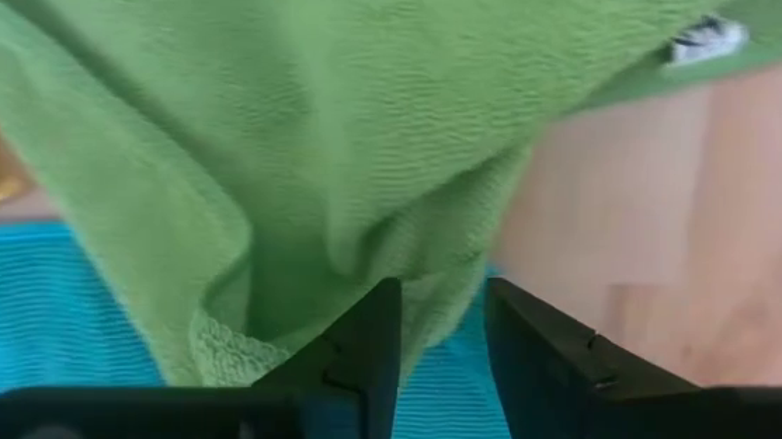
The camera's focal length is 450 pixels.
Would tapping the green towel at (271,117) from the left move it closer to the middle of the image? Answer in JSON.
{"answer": "yes"}
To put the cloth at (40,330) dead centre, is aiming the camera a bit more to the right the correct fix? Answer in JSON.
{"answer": "no"}
